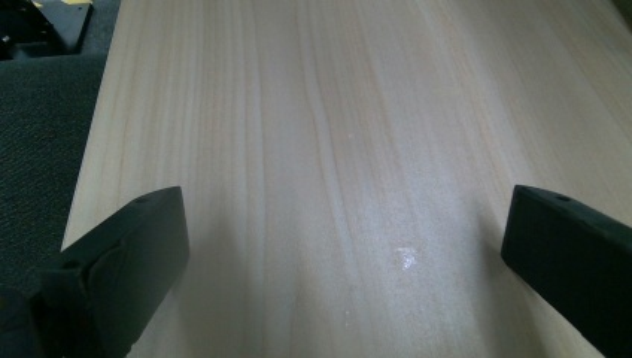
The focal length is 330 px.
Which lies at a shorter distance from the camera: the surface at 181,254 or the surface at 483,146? the surface at 181,254
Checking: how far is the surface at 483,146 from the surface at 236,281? 93 mm
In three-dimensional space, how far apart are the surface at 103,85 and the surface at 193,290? 91 mm
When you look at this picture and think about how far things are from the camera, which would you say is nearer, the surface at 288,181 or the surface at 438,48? the surface at 288,181
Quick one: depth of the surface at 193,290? 91 mm
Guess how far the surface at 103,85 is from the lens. 126 mm
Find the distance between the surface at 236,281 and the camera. 92 mm
